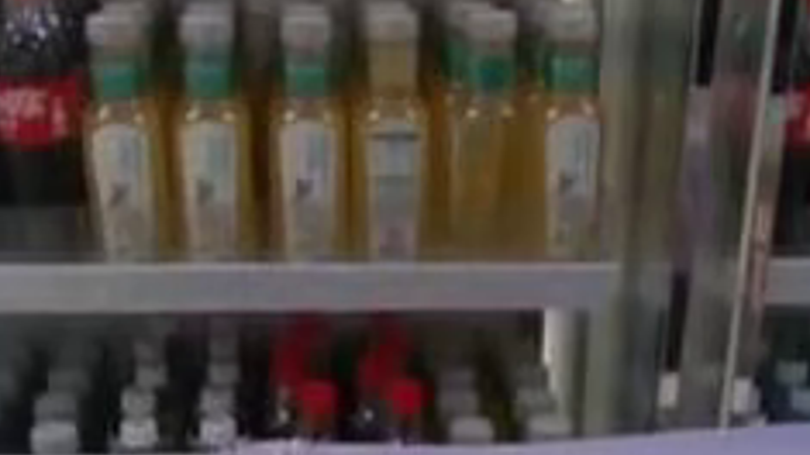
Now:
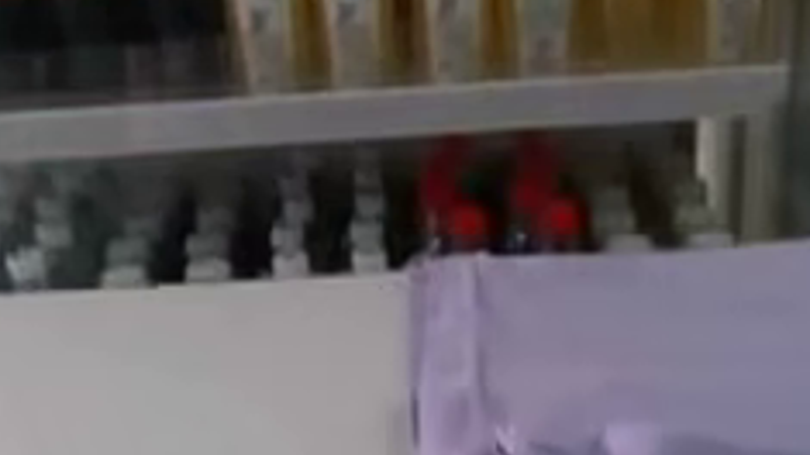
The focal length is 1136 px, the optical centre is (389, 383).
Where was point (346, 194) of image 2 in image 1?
[201, 362]
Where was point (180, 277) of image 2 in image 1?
[24, 439]
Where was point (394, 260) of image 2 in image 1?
[240, 431]
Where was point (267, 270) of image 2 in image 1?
[114, 435]
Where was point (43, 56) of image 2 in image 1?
out of view
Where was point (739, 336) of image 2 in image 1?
out of view
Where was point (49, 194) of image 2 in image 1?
out of view
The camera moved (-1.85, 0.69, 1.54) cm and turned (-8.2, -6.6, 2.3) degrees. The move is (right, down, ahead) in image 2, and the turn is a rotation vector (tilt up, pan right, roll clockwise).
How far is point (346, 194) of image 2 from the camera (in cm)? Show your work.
Match in image 1: (201, 362)
Lens distortion: small
Without the rotation = (201, 362) rotated by (8.2, 6.6, -2.3) degrees = (328, 204)
Shift in x = 328 - 346 = -18 px
Pixels from centre = 328 - 389 = -61 px
Depth = (focal length × move right - pixels from centre × move ahead) / shift = (1136 × (-1.85) - (-61) × 1.54) / (-18) = (-2101.6 - (-93.94)) / (-18) = -2007.66 / (-18) = 111.5 cm
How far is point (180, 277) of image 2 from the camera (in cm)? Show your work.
Match in image 1: (24, 439)
Lens distortion: small
Without the rotation = (24, 439) rotated by (8.2, 6.6, -2.3) degrees = (163, 288)
Shift in x = 163 - 180 = -17 px
Pixels from centre = 163 - 389 = -226 px
Depth = (focal length × move right - pixels from centre × move ahead) / shift = (1136 × (-1.85) - (-226) × 1.54) / (-17) = (-2101.6 - (-348.04)) / (-17) = -1753.56 / (-17) = 103.2 cm
